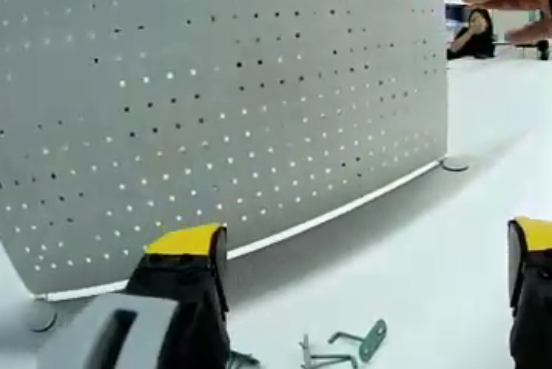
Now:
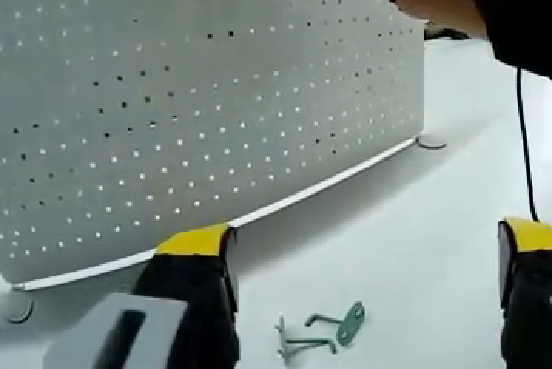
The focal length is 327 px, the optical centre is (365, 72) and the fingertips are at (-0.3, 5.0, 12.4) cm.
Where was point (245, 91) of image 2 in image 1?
[274, 118]
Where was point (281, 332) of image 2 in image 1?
[305, 348]
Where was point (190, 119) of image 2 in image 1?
[219, 145]
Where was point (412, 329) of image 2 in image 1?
[431, 346]
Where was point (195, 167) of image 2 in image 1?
[223, 190]
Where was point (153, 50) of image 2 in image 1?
[183, 78]
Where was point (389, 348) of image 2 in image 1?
[409, 364]
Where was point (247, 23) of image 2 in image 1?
[275, 52]
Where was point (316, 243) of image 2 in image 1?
[343, 264]
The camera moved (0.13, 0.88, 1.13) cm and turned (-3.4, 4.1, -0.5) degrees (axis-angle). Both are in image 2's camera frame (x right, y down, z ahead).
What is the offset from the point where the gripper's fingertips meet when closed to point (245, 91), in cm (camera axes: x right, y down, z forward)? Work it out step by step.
In image 1: (274, 118)
Lens distortion: small
With the camera's turn undone = (274, 118) rotated by (3.4, -4.1, 0.5) degrees = (249, 98)
Parallax in y = 98 - 91 = 7 px, too small to triangulate
Estimated depth: about 34.9 cm
Right of the camera: about -13.3 cm
Down from the camera: about 2.1 cm
From the fingertips = (right, down, depth) - fingertips = (-13.3, 2.1, 34.9) - (-0.3, 5.0, 12.4) = (-13.0, -2.9, 22.5) cm
Between the fingers? no
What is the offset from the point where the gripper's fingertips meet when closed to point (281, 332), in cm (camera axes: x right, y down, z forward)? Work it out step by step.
In image 1: (305, 348)
Lens distortion: too large to triangulate
Estimated depth: about 19.8 cm
Right of the camera: about -6.9 cm
Down from the camera: about 21.2 cm
From the fingertips = (right, down, depth) - fingertips = (-6.9, 21.2, 19.8) - (-0.3, 5.0, 12.4) = (-6.6, 16.2, 7.4) cm
Between the fingers? no
